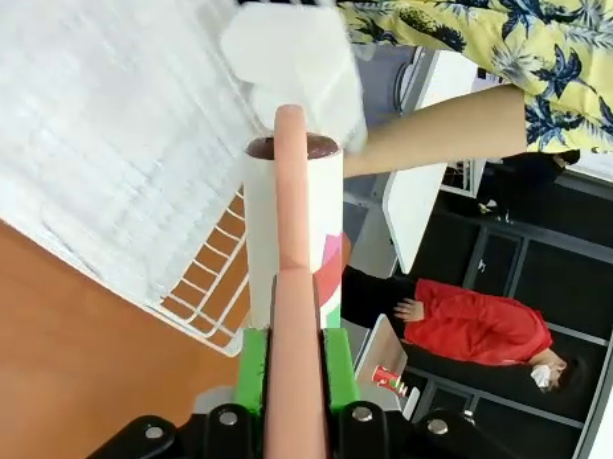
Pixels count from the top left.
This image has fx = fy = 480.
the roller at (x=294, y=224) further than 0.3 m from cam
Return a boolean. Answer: false
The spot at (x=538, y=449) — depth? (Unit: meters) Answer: 3.74 m
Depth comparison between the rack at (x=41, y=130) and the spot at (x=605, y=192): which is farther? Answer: the spot at (x=605, y=192)
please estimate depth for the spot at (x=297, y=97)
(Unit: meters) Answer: 0.49 m
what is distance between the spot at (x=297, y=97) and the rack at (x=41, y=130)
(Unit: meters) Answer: 0.26 m
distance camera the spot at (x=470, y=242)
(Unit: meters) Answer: 5.06 m
